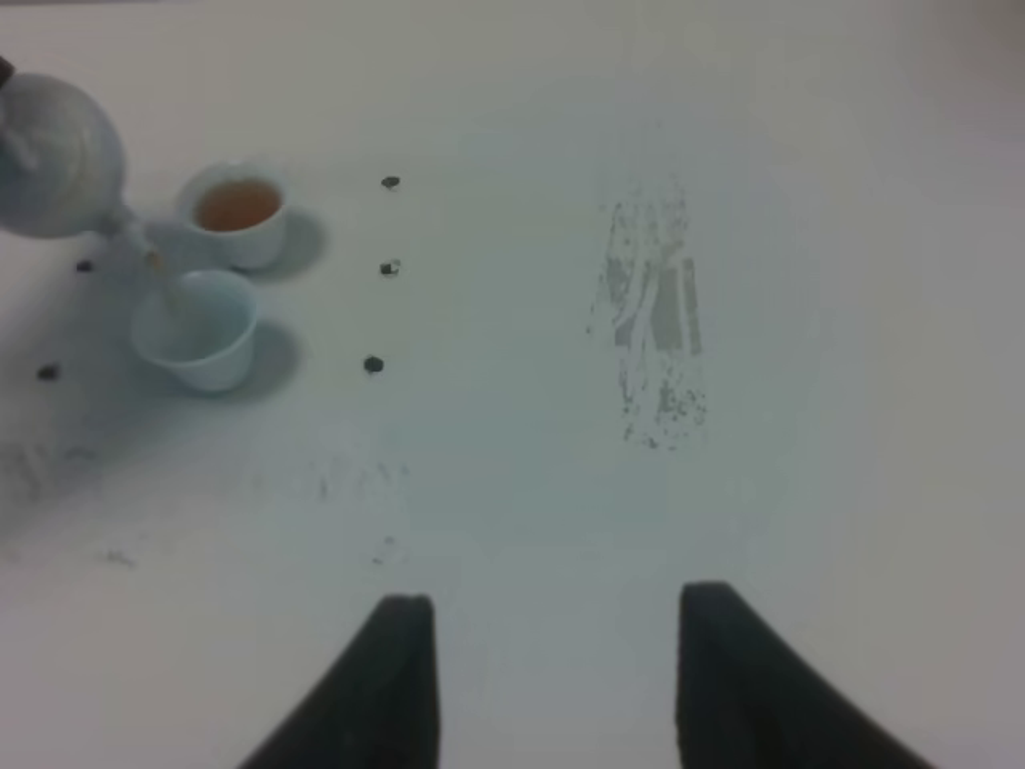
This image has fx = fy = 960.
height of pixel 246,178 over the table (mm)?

Approximately 47 millimetres.

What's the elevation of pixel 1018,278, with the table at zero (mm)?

Approximately 0 millimetres.

